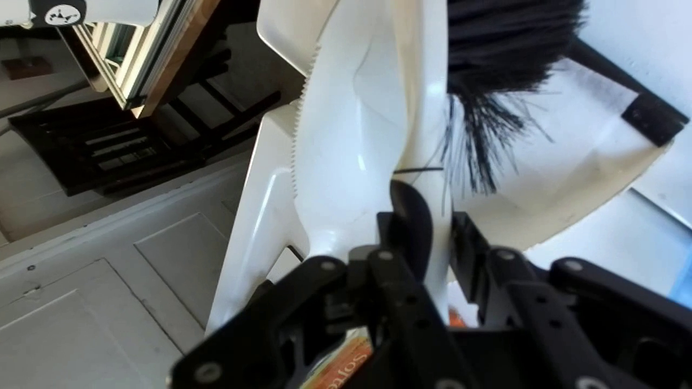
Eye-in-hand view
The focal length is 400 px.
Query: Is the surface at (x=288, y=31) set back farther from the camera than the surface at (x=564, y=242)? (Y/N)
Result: Y
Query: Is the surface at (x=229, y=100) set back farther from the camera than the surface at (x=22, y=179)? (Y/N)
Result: Y
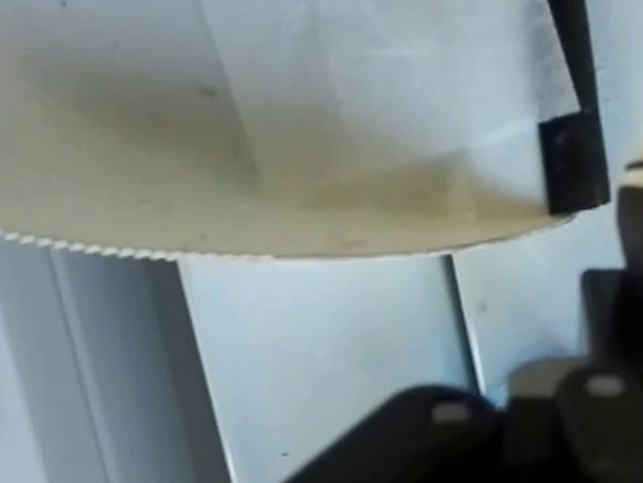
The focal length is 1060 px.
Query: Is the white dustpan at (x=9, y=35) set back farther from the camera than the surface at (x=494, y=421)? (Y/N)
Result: Y
